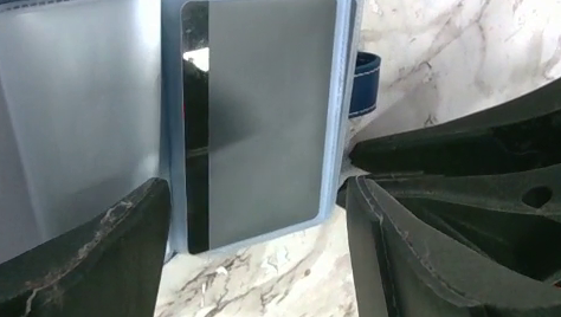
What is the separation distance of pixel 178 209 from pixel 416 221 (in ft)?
0.288

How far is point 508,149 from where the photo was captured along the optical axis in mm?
200

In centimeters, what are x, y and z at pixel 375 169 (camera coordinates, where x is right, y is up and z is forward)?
(4.3, -0.5, 22.9)

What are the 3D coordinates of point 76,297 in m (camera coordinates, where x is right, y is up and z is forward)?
(-0.031, -0.021, 0.081)

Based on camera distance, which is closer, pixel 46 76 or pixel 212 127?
pixel 46 76

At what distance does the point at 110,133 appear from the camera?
14.4 centimetres

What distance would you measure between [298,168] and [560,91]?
10.0 cm

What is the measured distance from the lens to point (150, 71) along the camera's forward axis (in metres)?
0.145

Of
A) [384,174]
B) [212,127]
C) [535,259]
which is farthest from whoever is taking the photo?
[384,174]

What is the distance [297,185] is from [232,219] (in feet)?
0.089

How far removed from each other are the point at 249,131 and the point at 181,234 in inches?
1.63

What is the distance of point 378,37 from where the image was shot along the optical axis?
21.5 cm

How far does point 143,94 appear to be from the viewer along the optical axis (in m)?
0.146

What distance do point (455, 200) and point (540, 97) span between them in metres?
0.053

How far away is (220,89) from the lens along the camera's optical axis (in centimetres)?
15.6

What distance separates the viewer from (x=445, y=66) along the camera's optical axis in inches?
10.06

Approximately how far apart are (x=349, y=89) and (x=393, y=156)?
1.93 inches

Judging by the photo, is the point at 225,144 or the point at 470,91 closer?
the point at 225,144

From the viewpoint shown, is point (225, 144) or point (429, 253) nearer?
point (429, 253)

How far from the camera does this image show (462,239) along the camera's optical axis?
0.196 meters

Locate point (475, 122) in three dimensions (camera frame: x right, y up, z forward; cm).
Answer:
(7.8, 1.5, 20.3)

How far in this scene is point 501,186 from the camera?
0.175m

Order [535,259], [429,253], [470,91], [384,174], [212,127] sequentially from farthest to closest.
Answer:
[470,91], [384,174], [535,259], [212,127], [429,253]
